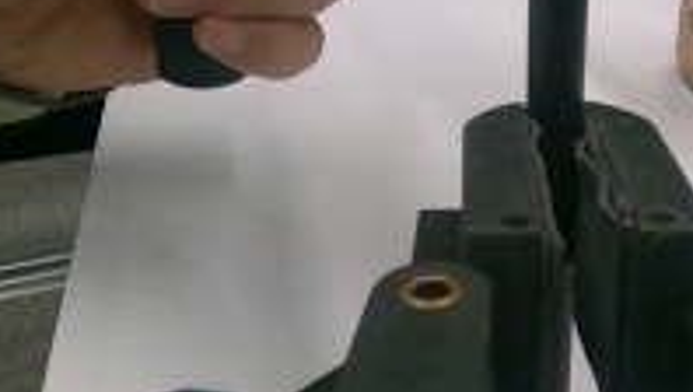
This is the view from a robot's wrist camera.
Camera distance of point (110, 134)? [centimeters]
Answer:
32.4
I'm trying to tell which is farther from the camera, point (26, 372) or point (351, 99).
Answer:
point (26, 372)
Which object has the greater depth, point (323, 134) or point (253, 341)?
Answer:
point (323, 134)
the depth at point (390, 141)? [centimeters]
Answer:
29.6
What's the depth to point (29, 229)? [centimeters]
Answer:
148.1
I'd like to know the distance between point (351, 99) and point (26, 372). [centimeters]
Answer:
97.3
